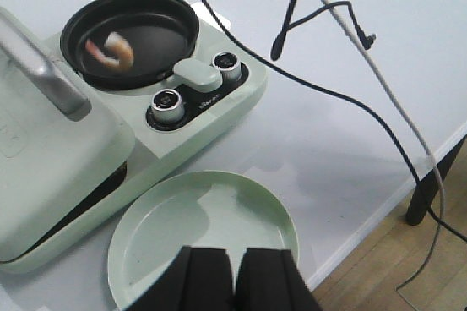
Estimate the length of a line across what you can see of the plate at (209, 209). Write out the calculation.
Physical size ≈ 17.7 cm
Opposite edges: (109, 252), (283, 207)
Size in pixels = √((283 - 109)² + (252 - 207)²) = 180 px
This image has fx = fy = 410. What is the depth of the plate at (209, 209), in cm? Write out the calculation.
Distance from the camera = focal length · physical size / size in pixels = 410 · 17.7 / 180 = 40.3 cm
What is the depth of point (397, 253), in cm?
124.7
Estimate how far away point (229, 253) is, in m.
0.411
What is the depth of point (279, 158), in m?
0.480
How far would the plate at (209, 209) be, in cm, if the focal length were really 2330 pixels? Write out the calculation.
Distance from the camera = focal length · physical size / size in pixels = 2330 · 17.7 / 180 = 229.1 cm
